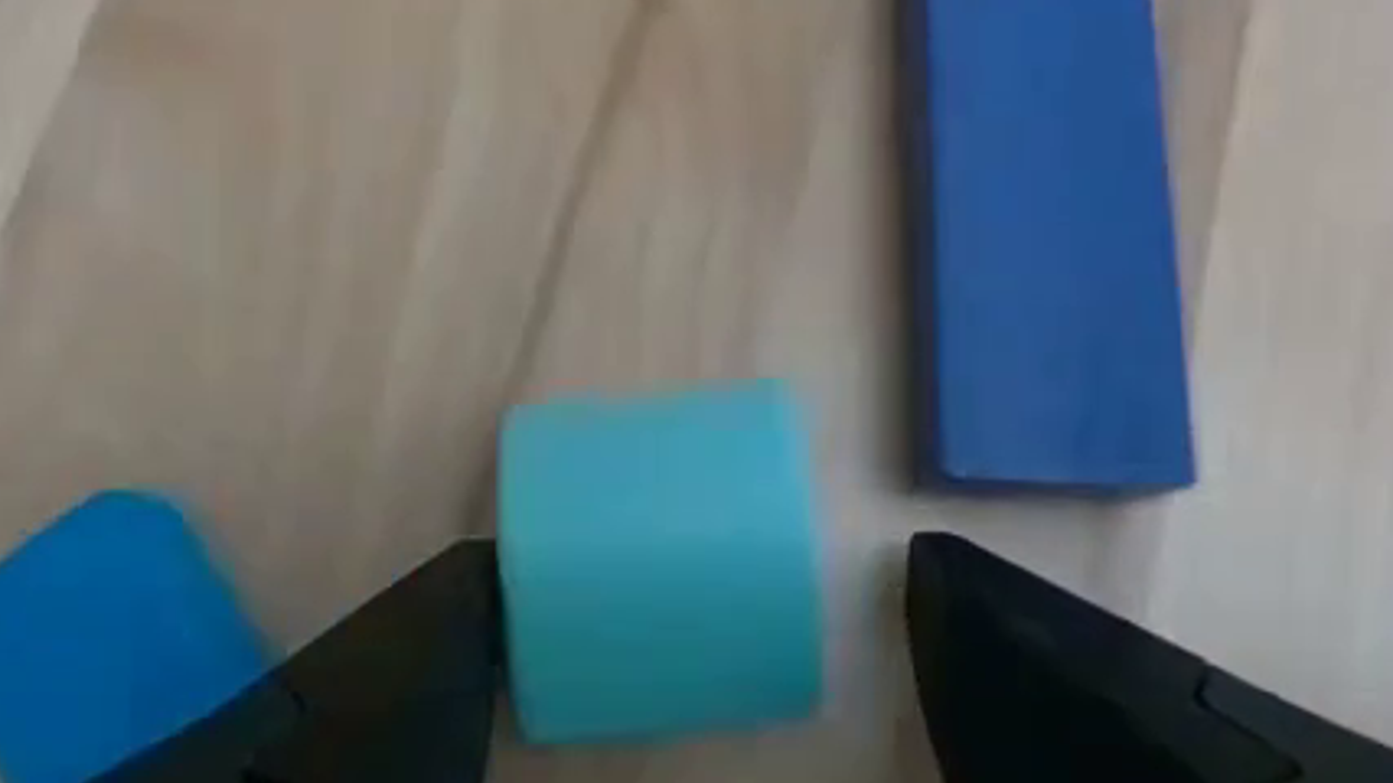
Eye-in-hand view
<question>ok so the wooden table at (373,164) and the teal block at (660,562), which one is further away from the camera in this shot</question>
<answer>the wooden table</answer>
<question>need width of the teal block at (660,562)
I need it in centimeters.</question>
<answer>approximately 2.9 centimeters</answer>
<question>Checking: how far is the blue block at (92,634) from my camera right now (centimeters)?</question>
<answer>approximately 10.2 centimeters</answer>
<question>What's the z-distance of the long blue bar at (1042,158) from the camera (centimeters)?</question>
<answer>approximately 10.8 centimeters</answer>
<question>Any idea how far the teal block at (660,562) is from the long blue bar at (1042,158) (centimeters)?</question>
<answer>approximately 5.7 centimeters</answer>
